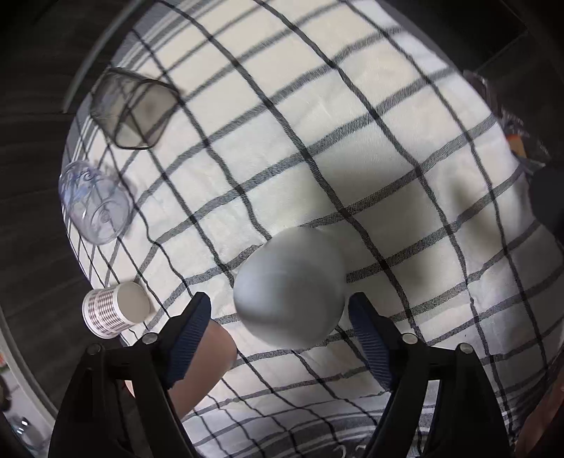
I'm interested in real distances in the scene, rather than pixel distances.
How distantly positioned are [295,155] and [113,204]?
183mm

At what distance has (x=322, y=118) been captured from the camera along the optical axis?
0.437 ft

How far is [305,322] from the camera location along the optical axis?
0.332 ft

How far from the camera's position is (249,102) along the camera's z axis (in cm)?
14.3

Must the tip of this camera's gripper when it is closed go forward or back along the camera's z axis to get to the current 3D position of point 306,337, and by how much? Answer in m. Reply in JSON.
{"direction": "back", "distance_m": 0.027}

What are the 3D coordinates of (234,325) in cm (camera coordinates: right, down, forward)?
(-4.3, 8.4, 19.6)

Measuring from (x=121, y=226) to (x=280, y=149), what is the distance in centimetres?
19.1

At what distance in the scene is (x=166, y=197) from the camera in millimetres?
185

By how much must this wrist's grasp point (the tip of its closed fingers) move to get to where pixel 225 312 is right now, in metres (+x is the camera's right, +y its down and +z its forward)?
(-0.052, 0.036, 0.065)

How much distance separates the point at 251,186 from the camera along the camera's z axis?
0.525 feet

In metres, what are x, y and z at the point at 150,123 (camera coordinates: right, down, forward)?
(-0.131, -0.118, 0.169)

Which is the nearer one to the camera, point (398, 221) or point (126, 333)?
point (398, 221)

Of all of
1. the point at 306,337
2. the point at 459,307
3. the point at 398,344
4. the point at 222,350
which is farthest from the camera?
the point at 222,350

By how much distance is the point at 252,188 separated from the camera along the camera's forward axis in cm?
16.0

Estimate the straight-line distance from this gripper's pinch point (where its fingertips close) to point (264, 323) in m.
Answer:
0.027

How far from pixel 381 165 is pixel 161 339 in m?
0.159

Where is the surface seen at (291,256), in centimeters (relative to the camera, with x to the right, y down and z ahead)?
(0.6, 0.8, 10.5)

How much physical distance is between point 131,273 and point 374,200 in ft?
0.916

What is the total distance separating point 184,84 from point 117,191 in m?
0.127

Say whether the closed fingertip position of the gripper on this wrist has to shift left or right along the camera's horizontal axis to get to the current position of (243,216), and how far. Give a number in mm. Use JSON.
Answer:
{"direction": "left", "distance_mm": 28}

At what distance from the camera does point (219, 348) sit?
0.598ft

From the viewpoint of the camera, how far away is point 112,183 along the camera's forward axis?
6.83 inches

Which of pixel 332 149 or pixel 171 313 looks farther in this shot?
pixel 171 313

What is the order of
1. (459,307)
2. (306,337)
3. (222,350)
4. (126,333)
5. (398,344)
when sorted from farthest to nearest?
1. (126,333)
2. (222,350)
3. (459,307)
4. (306,337)
5. (398,344)

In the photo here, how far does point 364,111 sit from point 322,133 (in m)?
0.036

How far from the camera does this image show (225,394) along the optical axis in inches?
9.25

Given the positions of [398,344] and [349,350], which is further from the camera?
[349,350]
